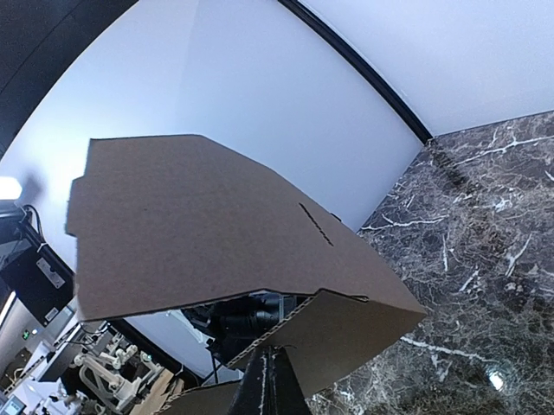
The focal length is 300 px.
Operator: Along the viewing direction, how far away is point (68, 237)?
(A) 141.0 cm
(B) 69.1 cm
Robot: B
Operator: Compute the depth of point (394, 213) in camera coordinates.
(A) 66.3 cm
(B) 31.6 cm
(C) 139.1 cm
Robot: A
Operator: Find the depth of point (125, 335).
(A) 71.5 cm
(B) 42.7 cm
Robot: A
